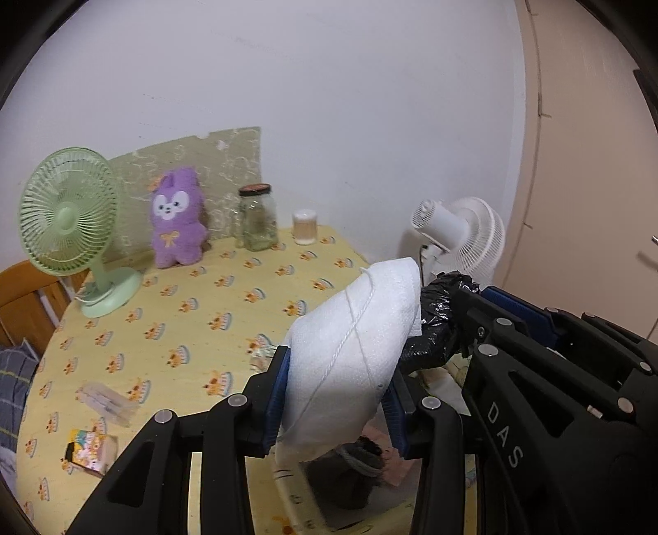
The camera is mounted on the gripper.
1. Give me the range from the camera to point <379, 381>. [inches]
3.4 in
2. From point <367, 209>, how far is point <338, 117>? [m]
0.286 m
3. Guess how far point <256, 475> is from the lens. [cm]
18.0 cm
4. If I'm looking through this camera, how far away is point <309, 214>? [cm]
55.5 cm
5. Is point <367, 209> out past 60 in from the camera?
no
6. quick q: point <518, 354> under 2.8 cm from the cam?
no
